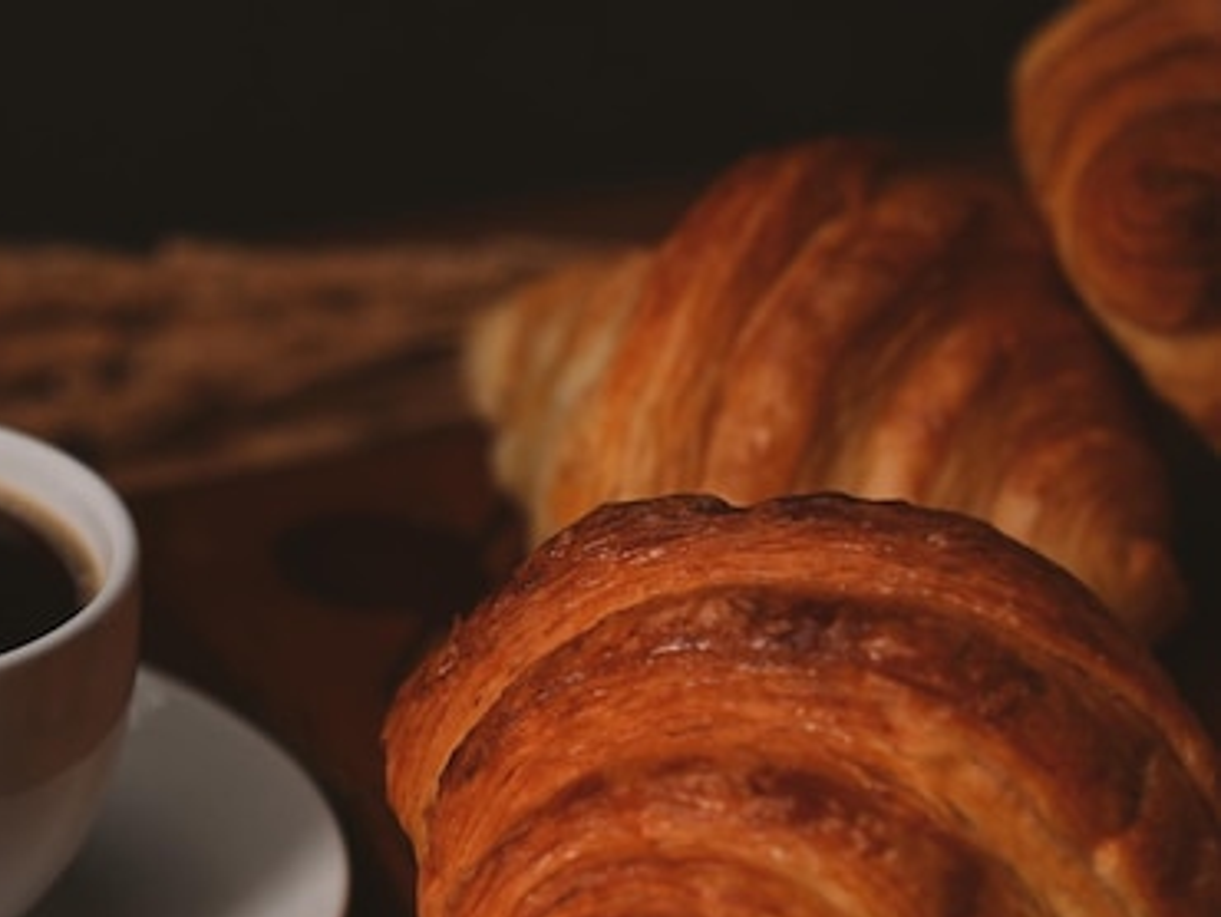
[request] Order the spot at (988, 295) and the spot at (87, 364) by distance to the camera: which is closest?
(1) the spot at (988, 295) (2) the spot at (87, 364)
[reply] (1) the spot at (988, 295)
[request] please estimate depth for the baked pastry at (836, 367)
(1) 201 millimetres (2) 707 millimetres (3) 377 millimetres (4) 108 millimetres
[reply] (2) 707 millimetres
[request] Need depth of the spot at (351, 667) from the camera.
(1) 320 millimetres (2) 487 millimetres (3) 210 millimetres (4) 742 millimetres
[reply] (4) 742 millimetres
